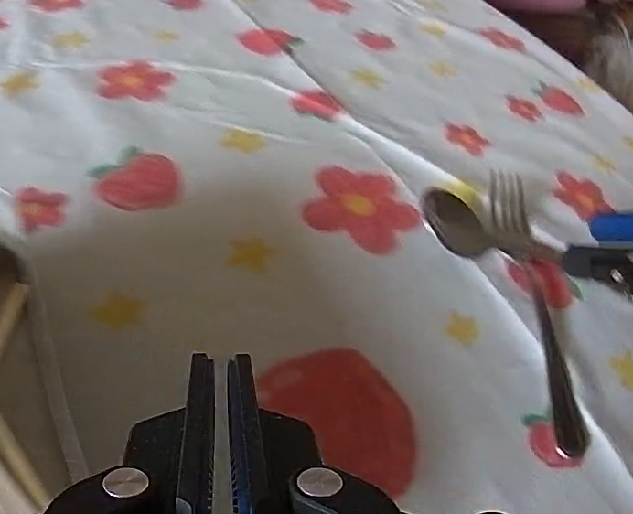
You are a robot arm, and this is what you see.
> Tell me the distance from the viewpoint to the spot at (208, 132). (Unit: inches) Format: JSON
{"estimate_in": 13.5}
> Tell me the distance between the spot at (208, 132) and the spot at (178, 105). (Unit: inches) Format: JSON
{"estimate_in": 1.4}
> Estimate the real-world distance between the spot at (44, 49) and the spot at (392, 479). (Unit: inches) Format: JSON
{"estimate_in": 15.2}
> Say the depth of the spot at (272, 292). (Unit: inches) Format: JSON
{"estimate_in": 10.7}
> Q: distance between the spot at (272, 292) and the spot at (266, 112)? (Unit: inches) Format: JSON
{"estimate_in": 5.9}
